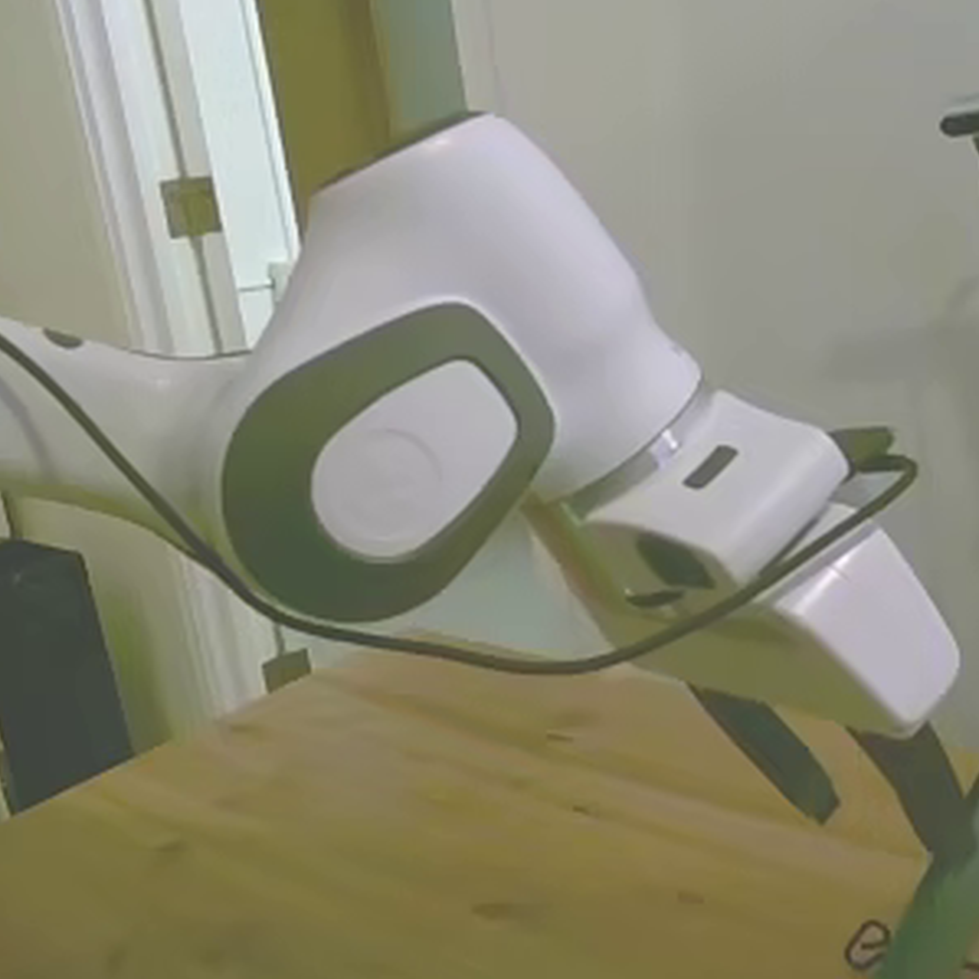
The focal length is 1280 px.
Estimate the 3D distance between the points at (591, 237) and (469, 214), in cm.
4.6
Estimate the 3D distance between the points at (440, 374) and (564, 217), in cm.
7.7
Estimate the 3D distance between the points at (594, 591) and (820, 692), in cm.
9.1
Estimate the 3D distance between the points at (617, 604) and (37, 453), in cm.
24.2
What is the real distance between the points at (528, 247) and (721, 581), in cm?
12.8
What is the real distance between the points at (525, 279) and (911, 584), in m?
0.17
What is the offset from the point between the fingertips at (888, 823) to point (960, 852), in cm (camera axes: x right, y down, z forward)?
1.9, 0.0, -4.4
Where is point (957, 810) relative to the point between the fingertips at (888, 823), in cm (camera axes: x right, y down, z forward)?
1.6, -1.8, -4.9
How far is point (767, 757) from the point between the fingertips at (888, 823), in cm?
5.9
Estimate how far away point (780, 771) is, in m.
0.58
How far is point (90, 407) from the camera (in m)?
0.47
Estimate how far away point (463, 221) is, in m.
0.42
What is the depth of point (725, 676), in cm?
52.1
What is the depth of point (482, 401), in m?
0.41
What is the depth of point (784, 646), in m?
0.46
